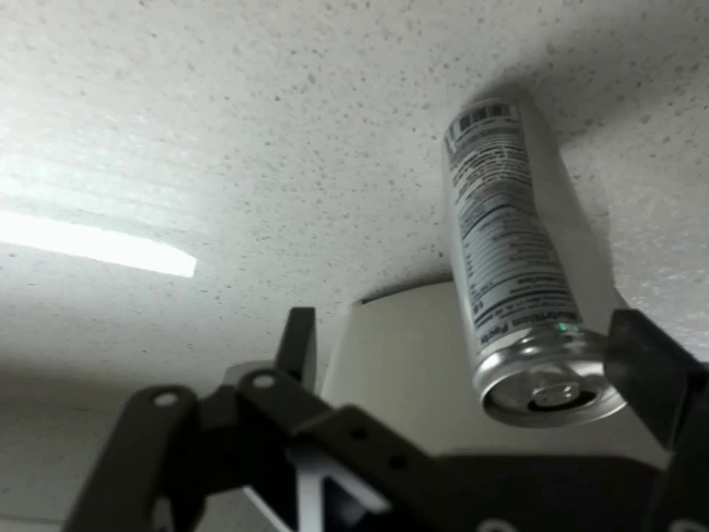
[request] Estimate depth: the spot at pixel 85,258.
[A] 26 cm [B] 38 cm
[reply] [B] 38 cm
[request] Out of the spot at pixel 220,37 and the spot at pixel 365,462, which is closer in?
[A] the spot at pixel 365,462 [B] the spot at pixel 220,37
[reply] [A] the spot at pixel 365,462
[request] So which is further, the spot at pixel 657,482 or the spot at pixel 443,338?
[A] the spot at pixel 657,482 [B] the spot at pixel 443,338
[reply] [B] the spot at pixel 443,338
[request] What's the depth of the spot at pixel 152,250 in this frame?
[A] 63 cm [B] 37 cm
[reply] [B] 37 cm
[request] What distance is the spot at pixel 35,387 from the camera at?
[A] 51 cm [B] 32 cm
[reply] [A] 51 cm
